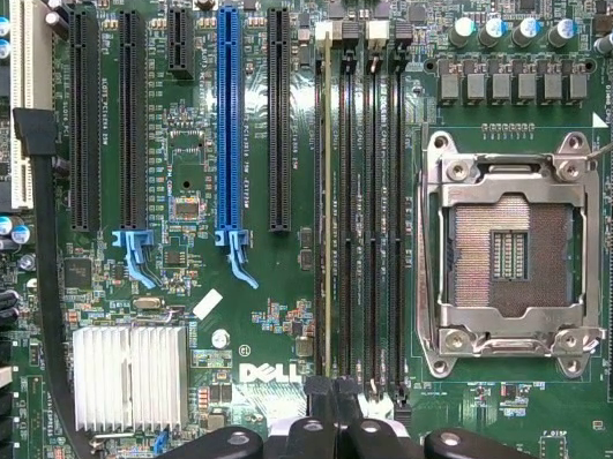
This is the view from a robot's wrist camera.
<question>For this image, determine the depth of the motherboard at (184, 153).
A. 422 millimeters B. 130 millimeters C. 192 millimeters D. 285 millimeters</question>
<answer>C.</answer>
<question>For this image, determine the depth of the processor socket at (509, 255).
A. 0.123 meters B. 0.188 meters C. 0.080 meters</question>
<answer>B.</answer>
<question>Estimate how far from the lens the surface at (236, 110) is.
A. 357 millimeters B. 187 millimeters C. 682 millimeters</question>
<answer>B.</answer>
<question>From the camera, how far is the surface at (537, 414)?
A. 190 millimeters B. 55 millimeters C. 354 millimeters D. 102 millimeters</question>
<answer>A.</answer>
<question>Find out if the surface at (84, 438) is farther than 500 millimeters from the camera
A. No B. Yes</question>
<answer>A.</answer>
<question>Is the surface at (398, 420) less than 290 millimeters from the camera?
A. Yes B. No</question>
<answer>A.</answer>
